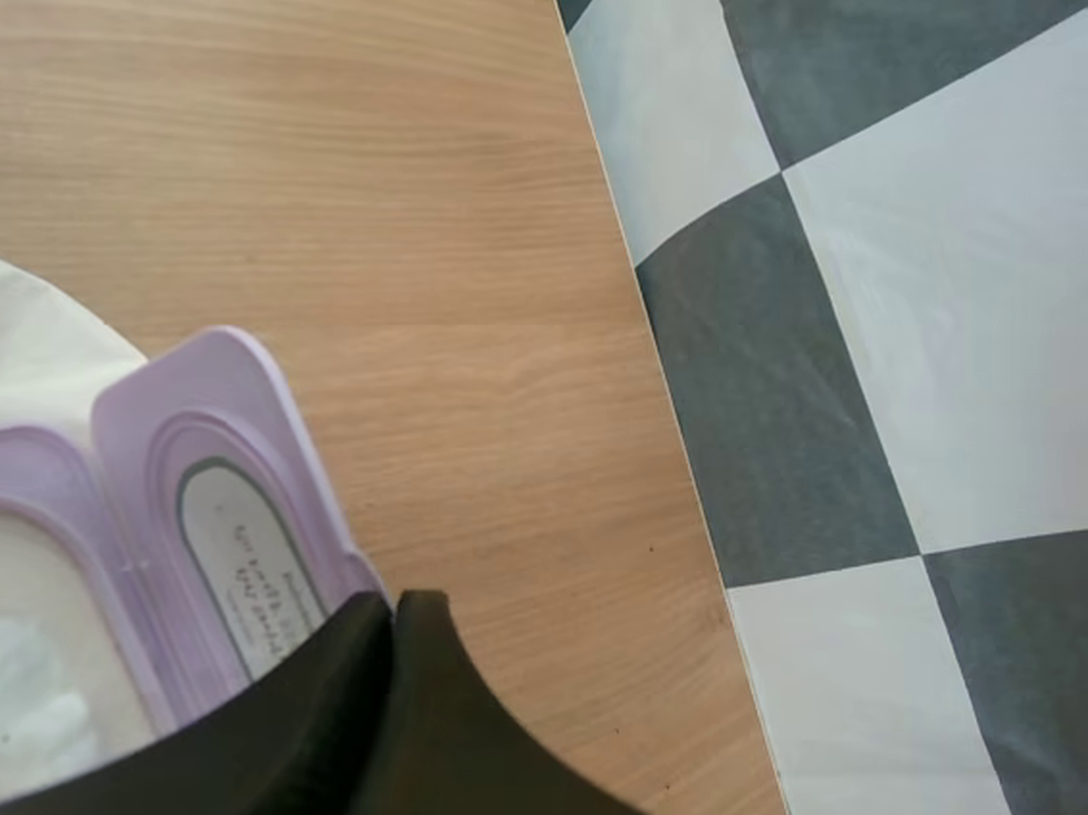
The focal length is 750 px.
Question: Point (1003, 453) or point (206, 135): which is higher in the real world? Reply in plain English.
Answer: Of point (1003, 453) and point (206, 135), point (1003, 453) is higher.

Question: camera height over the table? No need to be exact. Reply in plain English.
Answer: The camera is 24 cm above the table.

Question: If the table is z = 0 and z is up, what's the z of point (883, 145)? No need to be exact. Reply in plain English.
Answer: Relative to the table, the height of point (883, 145) is 11 cm.

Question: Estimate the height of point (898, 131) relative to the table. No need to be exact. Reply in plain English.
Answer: Relative to the table, the height of point (898, 131) is 12 cm.

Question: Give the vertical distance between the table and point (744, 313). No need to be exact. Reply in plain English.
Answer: Measured up from the table, point (744, 313) is at 4 cm.

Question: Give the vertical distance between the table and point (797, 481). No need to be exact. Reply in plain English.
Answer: Point (797, 481) is 4 cm above the table.

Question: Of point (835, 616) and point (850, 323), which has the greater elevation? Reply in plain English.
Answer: Of point (835, 616) and point (850, 323), point (850, 323) is higher.

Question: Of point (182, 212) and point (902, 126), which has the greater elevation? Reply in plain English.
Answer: The one that's higher is point (902, 126).

